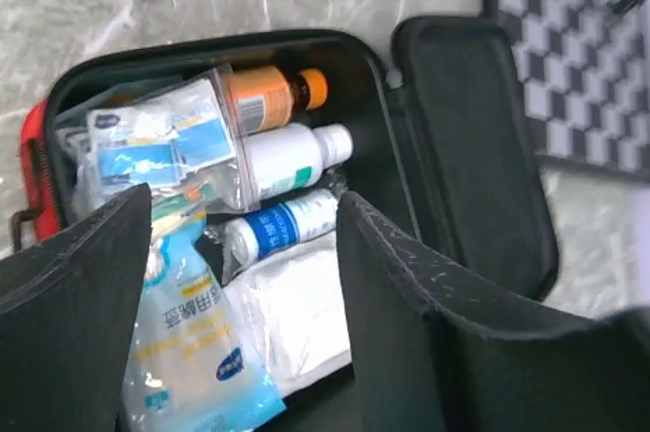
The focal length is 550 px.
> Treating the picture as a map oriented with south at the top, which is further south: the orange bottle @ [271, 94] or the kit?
The orange bottle.
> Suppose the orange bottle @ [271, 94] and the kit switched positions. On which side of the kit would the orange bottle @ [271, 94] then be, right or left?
Right.
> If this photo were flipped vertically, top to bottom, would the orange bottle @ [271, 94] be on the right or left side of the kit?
Left.
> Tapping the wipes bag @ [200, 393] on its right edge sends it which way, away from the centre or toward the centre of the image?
Away from the centre.
